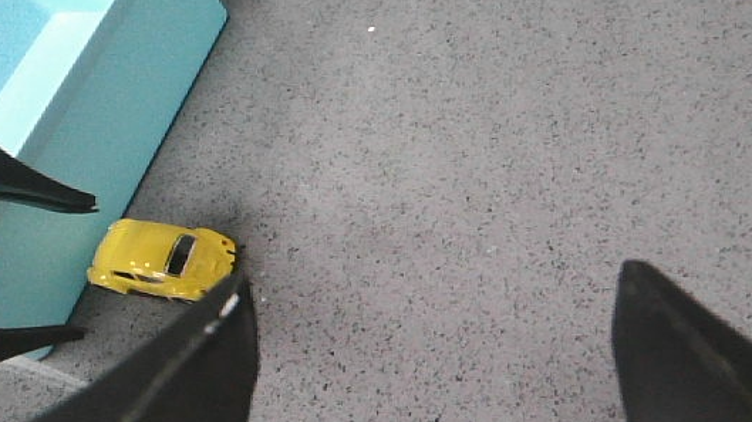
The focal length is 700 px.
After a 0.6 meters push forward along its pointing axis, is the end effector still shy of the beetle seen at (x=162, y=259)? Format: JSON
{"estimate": false}
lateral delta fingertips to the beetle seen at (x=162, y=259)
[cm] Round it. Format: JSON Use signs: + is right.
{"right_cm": -17}
